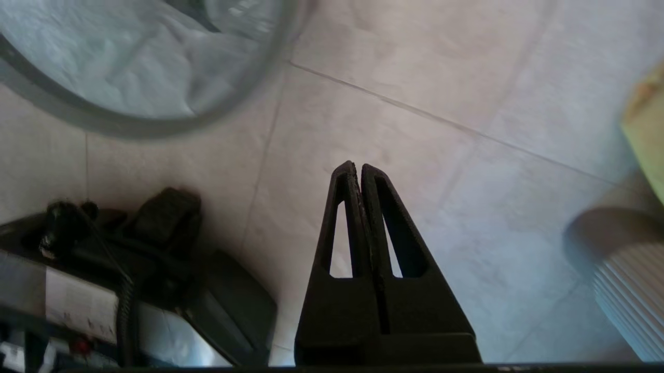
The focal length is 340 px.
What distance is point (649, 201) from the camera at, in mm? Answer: roughly 518 mm
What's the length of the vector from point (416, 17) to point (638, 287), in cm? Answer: roughly 44.8 cm
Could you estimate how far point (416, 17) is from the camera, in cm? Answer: roughly 43.8 cm
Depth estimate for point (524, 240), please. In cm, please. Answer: roughly 57.7 cm
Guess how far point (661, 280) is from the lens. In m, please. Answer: roughly 0.395 m
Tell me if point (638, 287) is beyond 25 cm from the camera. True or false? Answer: true
